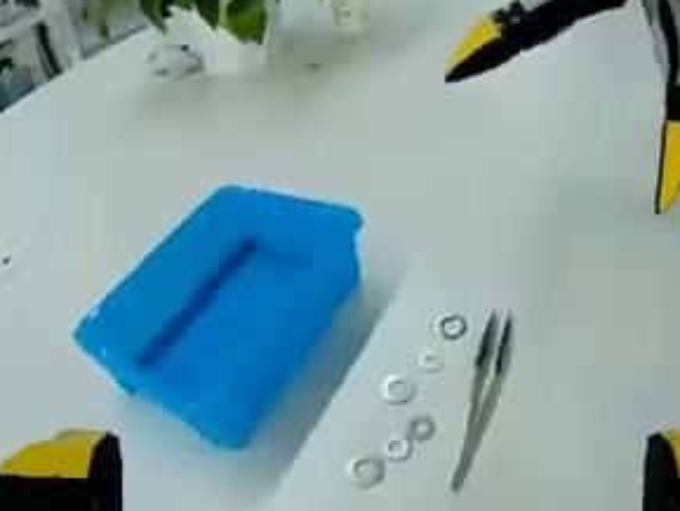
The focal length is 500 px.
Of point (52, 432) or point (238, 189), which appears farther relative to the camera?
point (238, 189)

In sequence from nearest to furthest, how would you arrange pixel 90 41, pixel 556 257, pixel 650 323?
pixel 650 323, pixel 556 257, pixel 90 41

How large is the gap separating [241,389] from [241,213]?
17.0 cm

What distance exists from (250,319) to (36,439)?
180mm

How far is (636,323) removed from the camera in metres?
0.277

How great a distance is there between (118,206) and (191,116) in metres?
0.201

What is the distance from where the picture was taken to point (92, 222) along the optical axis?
469 millimetres

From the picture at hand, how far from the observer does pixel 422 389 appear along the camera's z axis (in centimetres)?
27.7

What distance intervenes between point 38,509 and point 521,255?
335 mm

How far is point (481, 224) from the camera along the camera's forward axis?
0.377m

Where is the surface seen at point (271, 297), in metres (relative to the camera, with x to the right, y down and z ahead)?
(-0.048, 0.030, 0.348)

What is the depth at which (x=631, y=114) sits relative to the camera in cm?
47.3

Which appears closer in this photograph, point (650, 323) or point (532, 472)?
point (532, 472)

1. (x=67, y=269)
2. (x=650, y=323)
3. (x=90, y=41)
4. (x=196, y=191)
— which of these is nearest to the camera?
(x=650, y=323)

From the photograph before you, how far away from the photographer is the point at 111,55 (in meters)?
1.029

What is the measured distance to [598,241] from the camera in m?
0.339

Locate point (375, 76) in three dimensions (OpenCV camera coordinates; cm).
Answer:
(4.6, -24.1, 63.7)

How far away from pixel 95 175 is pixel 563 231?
517mm

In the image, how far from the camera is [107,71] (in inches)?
36.27

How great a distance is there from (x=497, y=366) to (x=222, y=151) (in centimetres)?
38.6

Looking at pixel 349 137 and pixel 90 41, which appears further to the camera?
pixel 90 41

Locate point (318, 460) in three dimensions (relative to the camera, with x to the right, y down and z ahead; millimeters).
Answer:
(-13, 111, 253)

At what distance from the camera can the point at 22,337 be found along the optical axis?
13.87 inches
